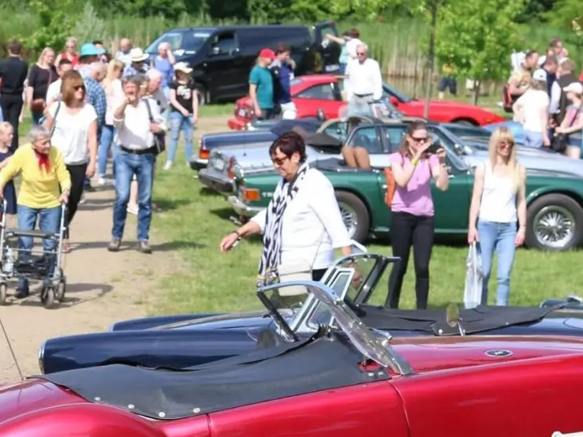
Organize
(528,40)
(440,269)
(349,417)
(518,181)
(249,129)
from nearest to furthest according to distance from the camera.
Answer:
(349,417)
(518,181)
(440,269)
(249,129)
(528,40)

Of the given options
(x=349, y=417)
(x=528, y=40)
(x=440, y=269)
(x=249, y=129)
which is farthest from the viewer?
(x=528, y=40)

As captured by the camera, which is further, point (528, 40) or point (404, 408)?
point (528, 40)

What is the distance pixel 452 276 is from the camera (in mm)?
16426

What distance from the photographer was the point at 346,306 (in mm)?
7563

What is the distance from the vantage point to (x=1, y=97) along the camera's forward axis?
20335 mm

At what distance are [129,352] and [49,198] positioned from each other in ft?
20.4

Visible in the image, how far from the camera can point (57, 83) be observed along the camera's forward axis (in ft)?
64.4

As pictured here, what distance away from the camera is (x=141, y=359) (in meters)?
8.02

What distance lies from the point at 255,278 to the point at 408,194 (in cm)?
311

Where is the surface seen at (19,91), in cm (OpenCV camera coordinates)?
(-376, -176, 2051)

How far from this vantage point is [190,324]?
873cm

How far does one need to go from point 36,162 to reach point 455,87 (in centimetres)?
3118

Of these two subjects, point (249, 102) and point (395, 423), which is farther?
point (249, 102)

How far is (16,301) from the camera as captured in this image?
14.1 meters

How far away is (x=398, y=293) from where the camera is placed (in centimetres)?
1125

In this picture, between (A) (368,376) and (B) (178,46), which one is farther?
(B) (178,46)

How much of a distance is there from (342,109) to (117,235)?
10.3 meters

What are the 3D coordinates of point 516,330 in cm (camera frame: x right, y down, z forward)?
(116, 58, 784)

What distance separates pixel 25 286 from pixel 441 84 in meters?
31.0

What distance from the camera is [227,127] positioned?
31349mm

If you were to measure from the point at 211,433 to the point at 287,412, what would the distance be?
14.0 inches

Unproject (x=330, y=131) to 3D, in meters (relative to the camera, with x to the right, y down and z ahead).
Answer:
(0.54, -1.20, 20.79)
